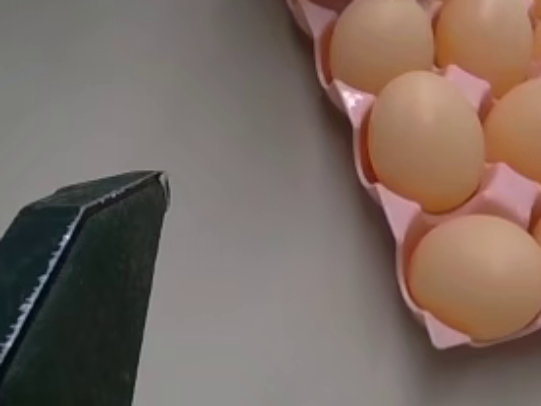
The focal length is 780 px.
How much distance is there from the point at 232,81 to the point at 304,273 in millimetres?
92

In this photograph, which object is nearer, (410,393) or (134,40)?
(410,393)

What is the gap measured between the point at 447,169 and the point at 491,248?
0.116ft

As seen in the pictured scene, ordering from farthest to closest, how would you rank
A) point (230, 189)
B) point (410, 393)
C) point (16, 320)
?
point (230, 189) > point (410, 393) > point (16, 320)

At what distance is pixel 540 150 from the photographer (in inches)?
10.30

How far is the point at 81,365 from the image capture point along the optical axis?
0.07 meters

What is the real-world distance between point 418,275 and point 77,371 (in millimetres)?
177

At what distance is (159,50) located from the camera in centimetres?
31.8

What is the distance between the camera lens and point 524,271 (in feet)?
0.74

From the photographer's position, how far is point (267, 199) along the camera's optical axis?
0.28 meters

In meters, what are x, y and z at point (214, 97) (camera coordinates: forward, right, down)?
(0.307, -0.021, -0.042)

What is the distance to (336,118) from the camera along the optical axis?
311 millimetres

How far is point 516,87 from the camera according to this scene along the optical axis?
29.3 centimetres

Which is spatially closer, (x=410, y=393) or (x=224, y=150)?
(x=410, y=393)

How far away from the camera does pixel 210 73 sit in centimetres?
31.4

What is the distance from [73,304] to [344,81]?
215 millimetres

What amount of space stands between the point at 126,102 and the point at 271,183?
0.209 ft

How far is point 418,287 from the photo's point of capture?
9.37 inches

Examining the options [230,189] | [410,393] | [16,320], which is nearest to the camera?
[16,320]

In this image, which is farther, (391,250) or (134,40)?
(134,40)

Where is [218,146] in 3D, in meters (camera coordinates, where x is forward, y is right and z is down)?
(0.292, -0.019, -0.022)

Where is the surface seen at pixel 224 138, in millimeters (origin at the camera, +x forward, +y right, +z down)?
(296, -17, -25)

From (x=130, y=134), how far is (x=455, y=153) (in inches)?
4.66
